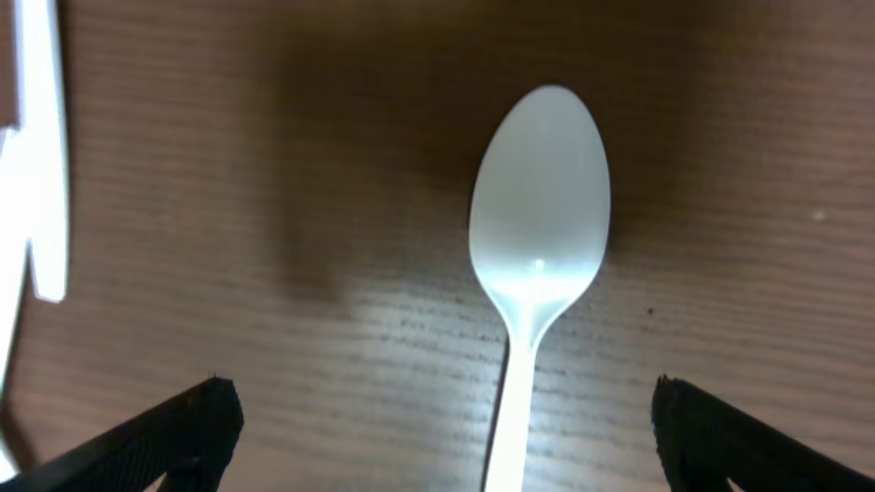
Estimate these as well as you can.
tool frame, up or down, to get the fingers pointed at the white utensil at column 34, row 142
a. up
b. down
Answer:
a. up
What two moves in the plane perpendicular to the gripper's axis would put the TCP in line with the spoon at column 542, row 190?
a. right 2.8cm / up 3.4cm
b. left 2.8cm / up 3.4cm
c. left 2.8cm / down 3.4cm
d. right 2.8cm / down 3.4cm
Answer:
a. right 2.8cm / up 3.4cm
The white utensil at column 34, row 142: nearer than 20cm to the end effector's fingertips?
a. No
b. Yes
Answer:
b. Yes
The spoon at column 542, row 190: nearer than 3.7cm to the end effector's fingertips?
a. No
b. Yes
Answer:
a. No
